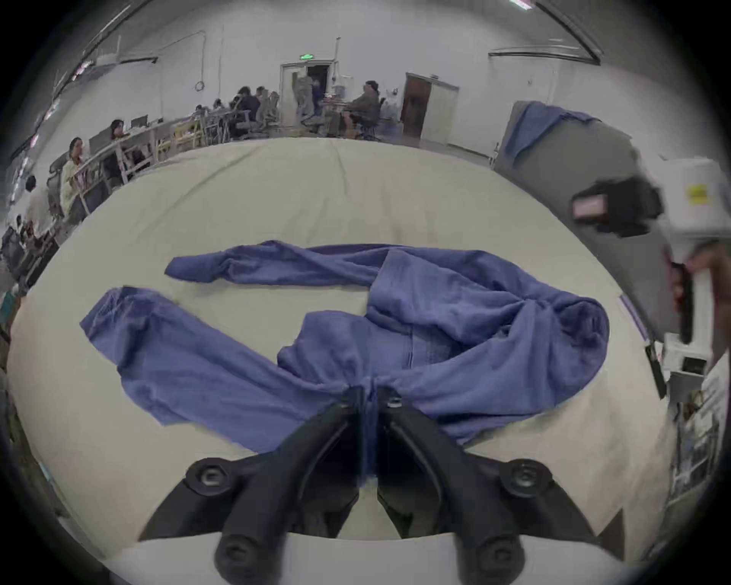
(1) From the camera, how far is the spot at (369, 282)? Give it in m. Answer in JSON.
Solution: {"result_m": 0.229}
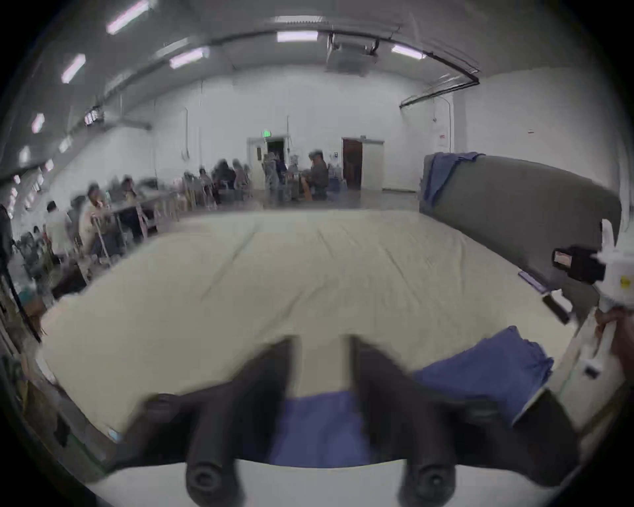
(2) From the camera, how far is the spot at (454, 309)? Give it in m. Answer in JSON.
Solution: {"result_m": 0.403}
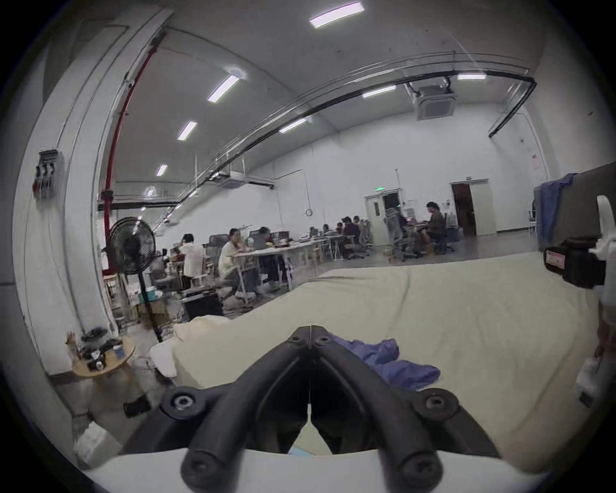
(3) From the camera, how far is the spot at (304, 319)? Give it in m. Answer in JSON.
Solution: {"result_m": 0.753}
